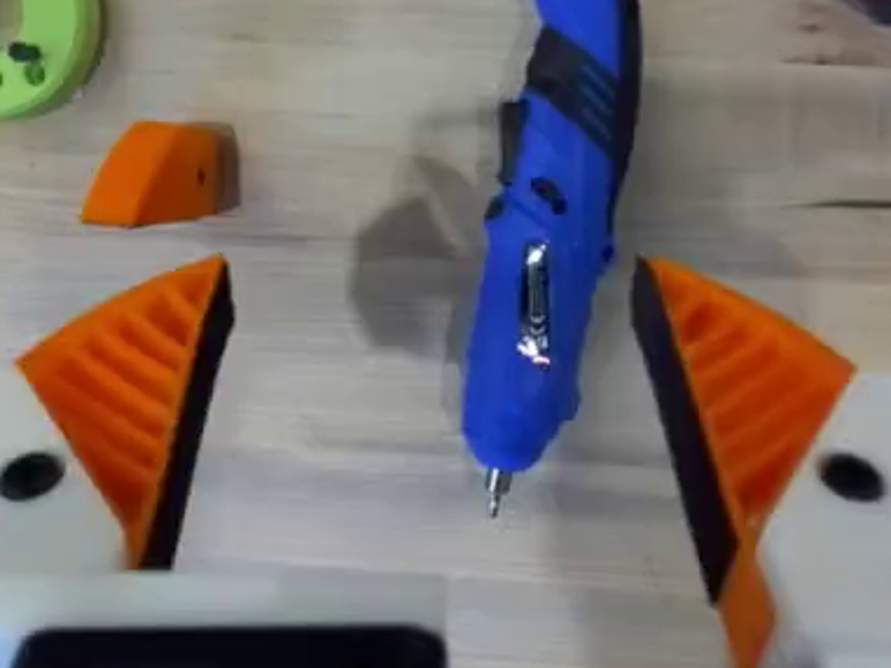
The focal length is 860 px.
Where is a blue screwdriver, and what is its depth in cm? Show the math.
Location: (571, 113)
Opposite edges: (487, 235), (612, 254)
Size in pixels = √((612 - 487)² + (254 - 235)²) = 126 px
Actual size ≈ 5.1 cm
Distance from the camera = focal length · actual size / size in pixels = 860 · 5.1 / 126 = 34.8 cm
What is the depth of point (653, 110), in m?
0.370
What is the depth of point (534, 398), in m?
0.339
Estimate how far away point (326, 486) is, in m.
0.392
